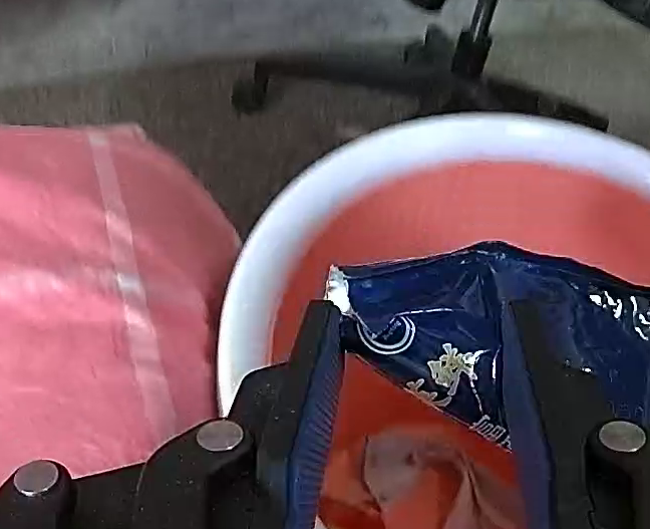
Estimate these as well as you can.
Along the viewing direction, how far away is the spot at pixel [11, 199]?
Its depth is about 22.6 centimeters.
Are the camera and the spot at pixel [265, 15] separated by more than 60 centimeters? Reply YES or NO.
YES
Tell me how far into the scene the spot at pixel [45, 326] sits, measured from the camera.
Approximately 19.1 centimeters.
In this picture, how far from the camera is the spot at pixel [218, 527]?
Approximately 7.2 centimeters.
